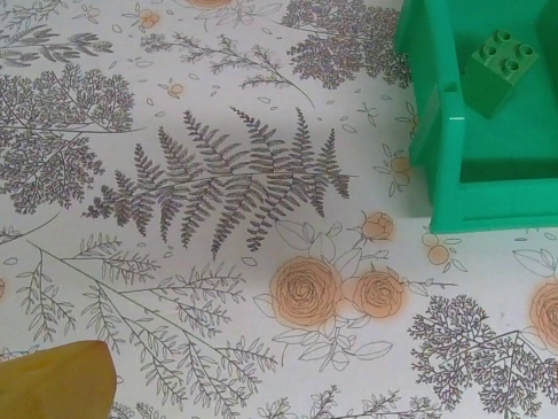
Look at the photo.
If a perception system reported the green lego at (502, 68)'s side relative to the gripper in the camera view without error, which side would it report, left or right? right
Suppose another picture is butted against this photo's left edge. Is the green lego at (502, 68) nearer that shared border than the opposite edge? no
Which side should I shove the green container at (449, 137) from, left or right, so it slides out of the frame across the more distant side edge? right
To look directly at the green container at (449, 137), should a person facing the camera head-on turn left or right? left
